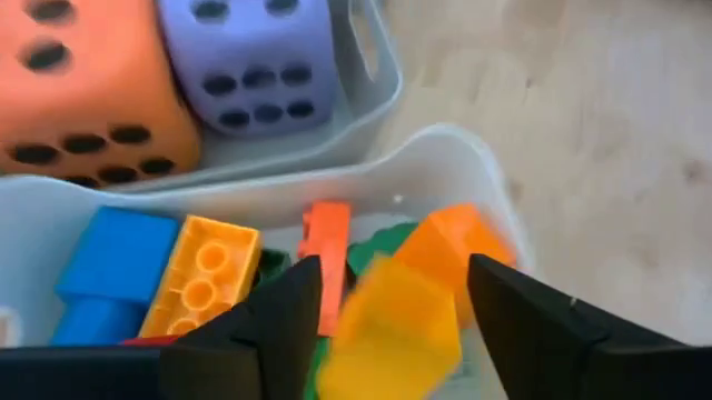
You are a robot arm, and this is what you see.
nearer to end effector the blue brick near (117, 267) vs the orange brick near (204, 275)	The orange brick.
fingertip plane to the blurred yellow brick near (392, 333)	5 mm.
vertical error from the gripper axis to the blurred yellow brick near (392, 333), wrist view	30 mm down.
